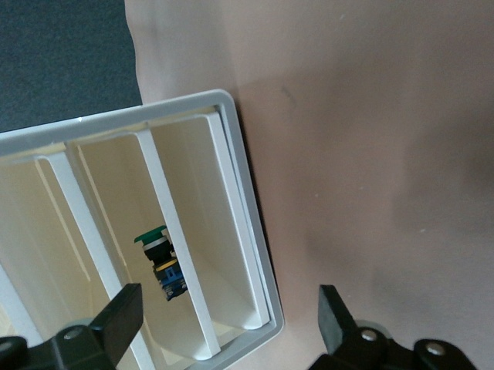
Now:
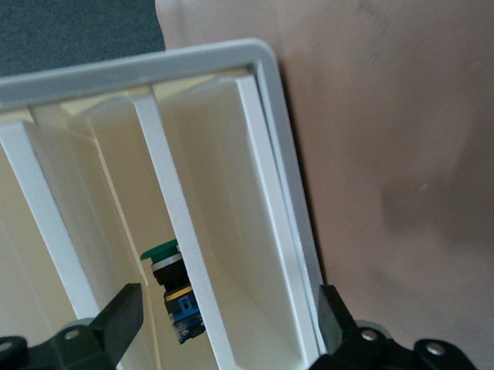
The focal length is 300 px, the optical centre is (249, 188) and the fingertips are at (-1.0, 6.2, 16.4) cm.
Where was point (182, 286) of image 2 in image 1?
[167, 260]
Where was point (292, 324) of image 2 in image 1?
[248, 285]
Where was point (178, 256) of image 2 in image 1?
[164, 239]
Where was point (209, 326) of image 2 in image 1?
[191, 291]
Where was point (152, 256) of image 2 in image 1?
[143, 239]
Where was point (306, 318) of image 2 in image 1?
[257, 280]
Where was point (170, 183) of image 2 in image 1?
[162, 189]
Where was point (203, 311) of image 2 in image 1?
[187, 281]
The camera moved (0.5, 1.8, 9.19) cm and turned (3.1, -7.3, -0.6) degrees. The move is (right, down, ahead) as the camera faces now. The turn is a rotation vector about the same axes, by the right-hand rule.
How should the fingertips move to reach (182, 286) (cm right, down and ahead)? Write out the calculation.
Match in image 1: (167, 260)
Lens distortion: small
Without the rotation = (167, 260) rotated by (-3.1, 7.3, 0.6) degrees = (205, 275)
Parallax in x = 205 - 182 = 23 px
Pixels from centre = 205 - 249 = -44 px
Depth = (focal length · move right - pixels from centre · move ahead) / parallax = (300 · 0.5 - (-44) · 9.19) / 23 = (150 - (-404.36)) / 23 = 554.36 / 23 = 24.1 cm
Right of the camera = (x - centre x) · depth / focal length = (182 - 249) · 24.1 / 300 = -5.4 cm
Down from the camera = (y - centre y) · depth / focal length = (286 - 188) · 24.1 / 300 = 7.9 cm
Offset = (right, down, depth) - fingertips = (-5.4, 7.9, 24.1) - (-1.0, 6.2, 16.4) = (-4.4, 1.7, 7.7) cm
Between the fingers? no
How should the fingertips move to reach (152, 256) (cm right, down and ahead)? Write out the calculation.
Match in image 1: (143, 239)
Lens distortion: small
Without the rotation = (143, 239) rotated by (-3.1, 7.3, 0.6) degrees = (183, 253)
Parallax in x = 183 - 152 = 31 px
Pixels from centre = 183 - 249 = -66 px
Depth = (focal length · move right - pixels from centre · move ahead) / parallax = (300 · 0.5 - (-66) · 9.19) / 31 = (150 - (-606.54)) / 31 = 756.54 / 31 = 24.4 cm
Right of the camera = (x - centre x) · depth / focal length = (152 - 249) · 24.4 / 300 = -7.9 cm
Down from the camera = (y - centre y) · depth / focal length = (256 - 188) · 24.4 / 300 = 5.5 cm
Offset = (right, down, depth) - fingertips = (-7.9, 5.5, 24.4) - (-1.0, 6.2, 16.4) = (-6.9, -0.7, 8.0) cm
Between the fingers? no
